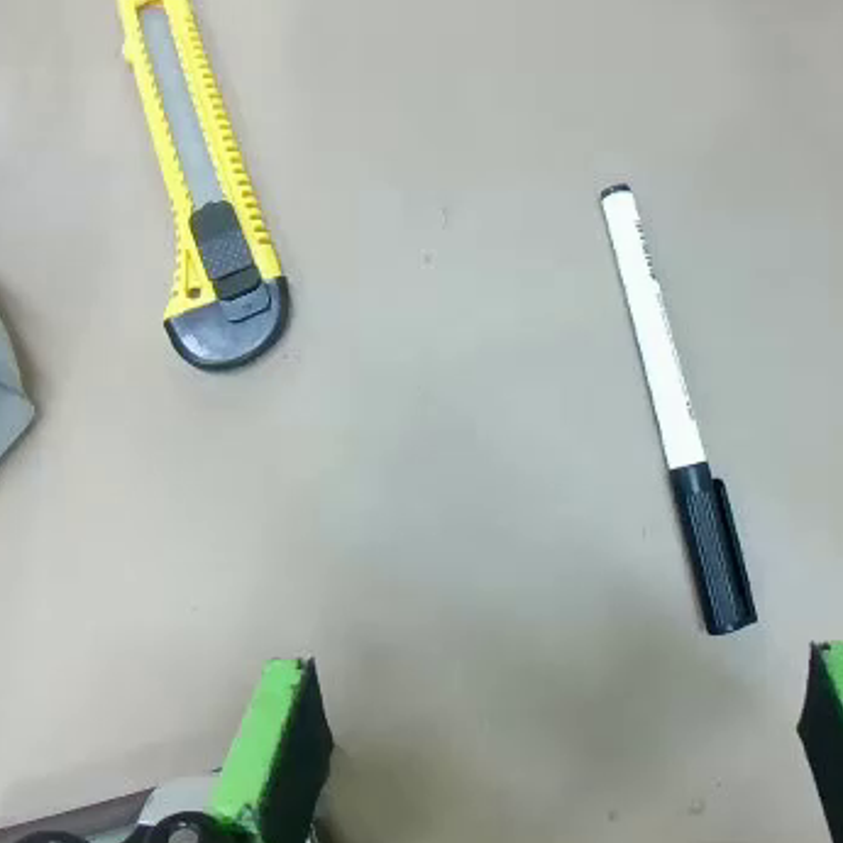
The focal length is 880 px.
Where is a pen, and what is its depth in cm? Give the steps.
Pixel: (702, 504)
Opposite edges: (624, 186), (733, 632)
Span in the image = sqrt((733 - 624)^2 + (632 - 186)^2) = 459 px
Real span: about 14.1 cm
Depth = focal length * real span / span in the image = 880 * 14.1 / 459 = 27.0 cm
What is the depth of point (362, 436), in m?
0.25
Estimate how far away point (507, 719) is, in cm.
24.6
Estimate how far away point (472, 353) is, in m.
0.26
